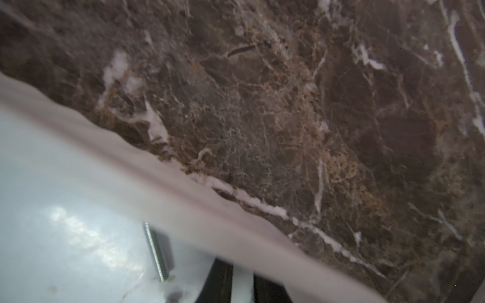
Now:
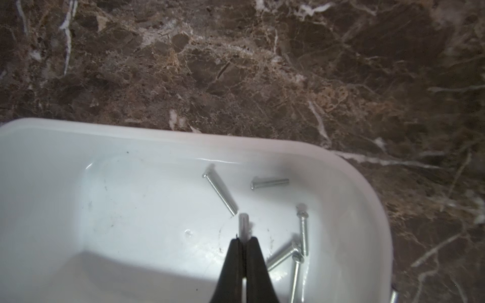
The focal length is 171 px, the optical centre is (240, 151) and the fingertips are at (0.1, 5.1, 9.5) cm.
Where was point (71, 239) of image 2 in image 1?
out of view
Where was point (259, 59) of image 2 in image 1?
[292, 71]
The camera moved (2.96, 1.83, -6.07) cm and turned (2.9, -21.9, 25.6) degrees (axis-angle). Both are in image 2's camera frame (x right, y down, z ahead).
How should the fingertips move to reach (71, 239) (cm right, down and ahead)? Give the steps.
Match in image 1: out of view, so can't triangulate
Depth ~ 16.7 cm
Right of the camera ~ -16.6 cm
Down from the camera ~ 8.0 cm
Offset = (right, down, depth) - fingertips = (-16.6, 8.0, 16.7) - (0.1, 5.1, 9.5) = (-16.7, 2.9, 7.2) cm
Between the fingers? no
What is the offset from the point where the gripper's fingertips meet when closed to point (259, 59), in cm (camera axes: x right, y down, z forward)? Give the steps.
Match in image 1: (292, 71)
Lens distortion: small
With the camera's turn undone = (292, 71) rotated by (-2.9, 21.9, -25.6) degrees = (324, 37)
Disparity in x = 324 - 259 = 65 px
Pixels from centre = 324 - 240 = 84 px
Depth = (focal length * move right - pixels from centre * move ahead) / disparity = (171 * 2.96 - 84 * (-6.07)) / 65 = (506.16 - (-509.88)) / 65 = 1016.04 / 65 = 15.6 cm
Right of the camera ~ 1.7 cm
Down from the camera ~ -7.8 cm
Offset = (right, down, depth) - fingertips = (1.7, -7.8, 15.6) - (0.1, 5.1, 9.5) = (1.6, -12.9, 6.1) cm
Between the fingers? no
